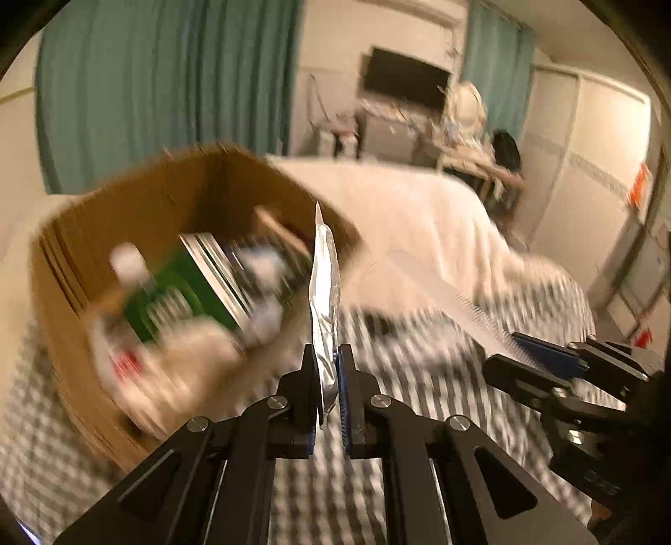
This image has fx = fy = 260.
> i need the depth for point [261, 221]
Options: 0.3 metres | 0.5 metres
0.3 metres
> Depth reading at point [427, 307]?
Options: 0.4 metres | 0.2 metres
0.4 metres
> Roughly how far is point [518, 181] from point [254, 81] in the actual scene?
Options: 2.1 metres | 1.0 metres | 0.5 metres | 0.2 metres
2.1 metres
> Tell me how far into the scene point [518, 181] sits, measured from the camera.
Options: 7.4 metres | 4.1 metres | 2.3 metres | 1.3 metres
1.3 metres
